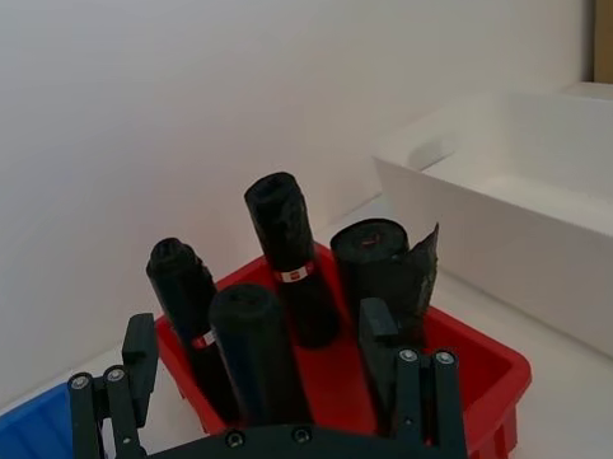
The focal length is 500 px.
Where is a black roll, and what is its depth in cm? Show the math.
Location: (248, 321)
Endpoints: (227, 365), (291, 348)
Size in the image = sqrt((291 - 227)^2 + (365 - 348)^2) = 66 px
Physical size: about 3.6 cm
Depth = focal length * physical size / size in the image = 500 * 3.6 / 66 = 27.3 cm
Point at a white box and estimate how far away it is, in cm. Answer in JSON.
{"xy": [528, 178], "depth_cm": 57.1}
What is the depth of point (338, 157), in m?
0.618
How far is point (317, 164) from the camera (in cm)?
60.5
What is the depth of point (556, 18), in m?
0.757
